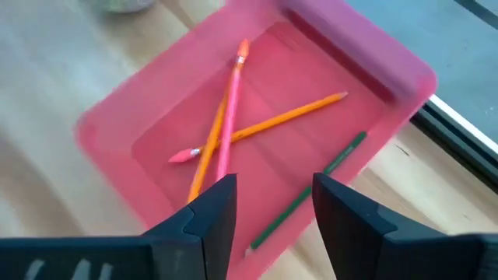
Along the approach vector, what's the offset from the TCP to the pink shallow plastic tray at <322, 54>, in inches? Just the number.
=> 8.2
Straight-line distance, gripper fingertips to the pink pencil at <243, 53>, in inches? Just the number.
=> 8.3
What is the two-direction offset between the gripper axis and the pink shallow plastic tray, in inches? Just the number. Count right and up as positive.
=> 2.7, 1.9
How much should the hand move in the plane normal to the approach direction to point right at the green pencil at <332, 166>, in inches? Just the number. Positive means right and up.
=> 2.7, -2.2
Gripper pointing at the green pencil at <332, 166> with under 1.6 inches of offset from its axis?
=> No
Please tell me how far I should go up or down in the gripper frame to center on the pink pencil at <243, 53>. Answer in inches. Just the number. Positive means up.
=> 1.9
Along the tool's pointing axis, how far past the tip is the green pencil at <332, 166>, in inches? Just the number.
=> 5.2
